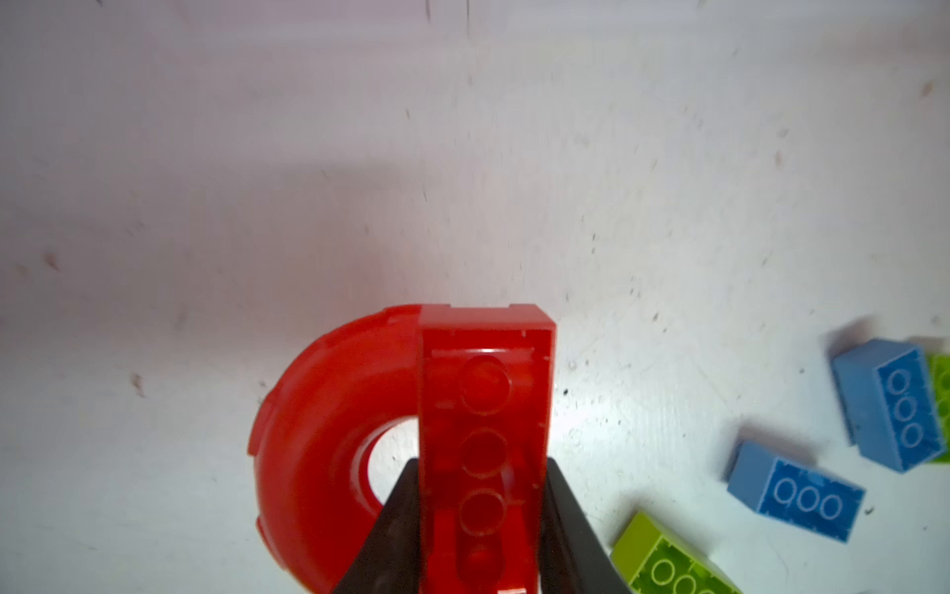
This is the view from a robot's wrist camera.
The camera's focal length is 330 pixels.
In reality, the blue brick near [783, 489] is 3 cm wide.
The depth of the blue brick near [783, 489] is 18 cm.
